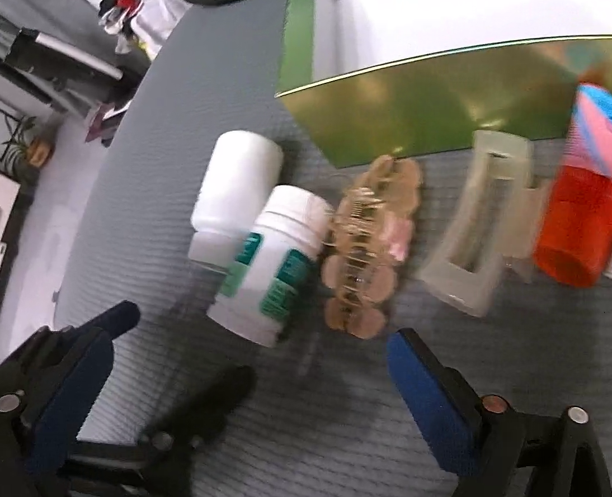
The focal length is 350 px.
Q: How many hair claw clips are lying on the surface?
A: Two clips
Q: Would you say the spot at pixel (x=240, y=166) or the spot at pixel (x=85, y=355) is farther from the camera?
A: The spot at pixel (x=240, y=166).
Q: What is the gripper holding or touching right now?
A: The gripper isn't holding anything.
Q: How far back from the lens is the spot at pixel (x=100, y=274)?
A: 10.6 inches.
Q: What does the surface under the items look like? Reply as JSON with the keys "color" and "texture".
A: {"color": "grey", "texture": "ridged"}
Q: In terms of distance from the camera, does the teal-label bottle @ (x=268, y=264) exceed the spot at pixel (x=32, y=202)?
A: No.
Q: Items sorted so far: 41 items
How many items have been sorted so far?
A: 41 items
